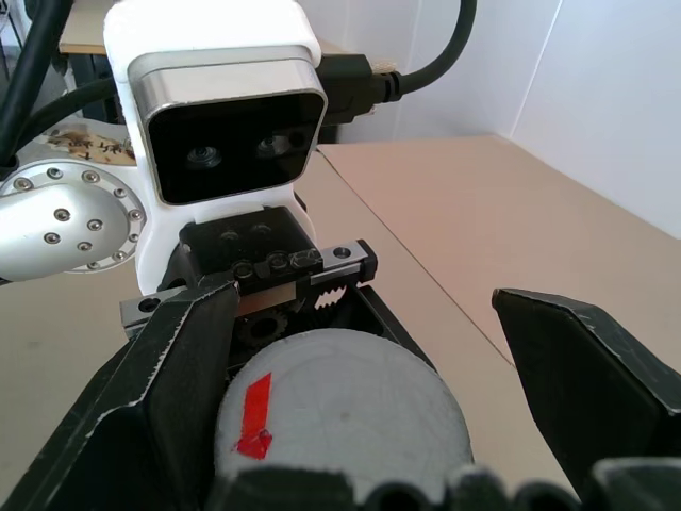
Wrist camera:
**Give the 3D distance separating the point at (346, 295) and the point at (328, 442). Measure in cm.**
About 7.4 centimeters

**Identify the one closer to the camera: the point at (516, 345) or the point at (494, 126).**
The point at (516, 345)

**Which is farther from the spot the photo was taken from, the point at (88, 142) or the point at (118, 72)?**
The point at (88, 142)

